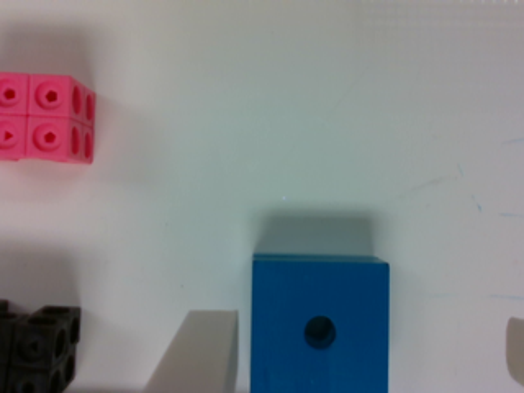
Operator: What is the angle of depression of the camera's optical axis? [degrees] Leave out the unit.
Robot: 88
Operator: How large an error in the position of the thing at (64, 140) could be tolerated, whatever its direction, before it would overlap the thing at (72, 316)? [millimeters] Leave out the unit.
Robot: 74
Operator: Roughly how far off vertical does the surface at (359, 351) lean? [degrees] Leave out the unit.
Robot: 89
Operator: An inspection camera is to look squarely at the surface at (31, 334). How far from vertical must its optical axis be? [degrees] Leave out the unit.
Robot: 4
